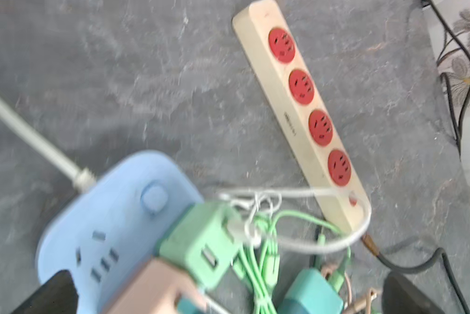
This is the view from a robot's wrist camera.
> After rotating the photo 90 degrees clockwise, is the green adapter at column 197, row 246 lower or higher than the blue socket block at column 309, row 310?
Higher
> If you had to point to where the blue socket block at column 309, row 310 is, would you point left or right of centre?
Right
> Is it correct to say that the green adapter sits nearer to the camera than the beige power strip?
Yes
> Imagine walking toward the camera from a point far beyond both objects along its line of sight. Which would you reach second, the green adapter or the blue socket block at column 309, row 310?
The green adapter
